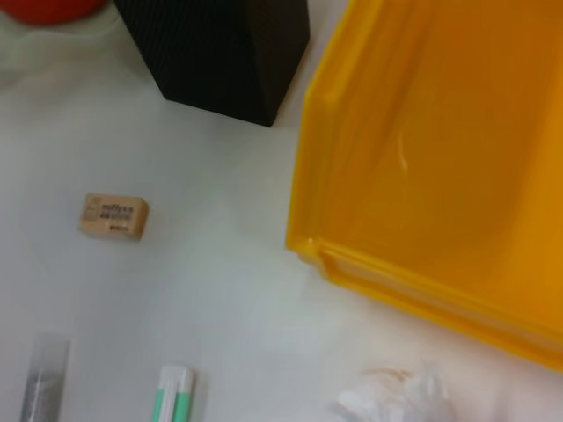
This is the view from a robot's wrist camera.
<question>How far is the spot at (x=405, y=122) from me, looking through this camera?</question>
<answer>30.0 cm.</answer>
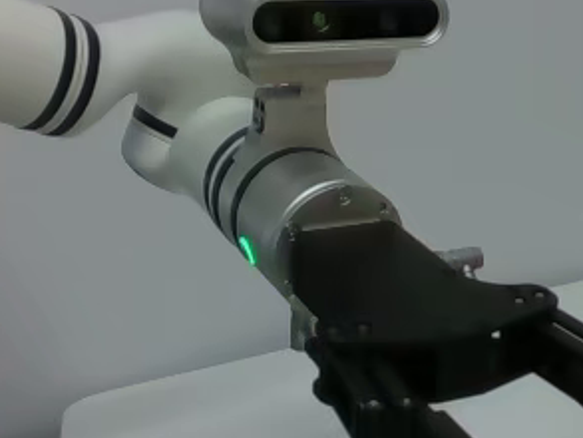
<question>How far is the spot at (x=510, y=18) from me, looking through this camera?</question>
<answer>89.2 cm.</answer>
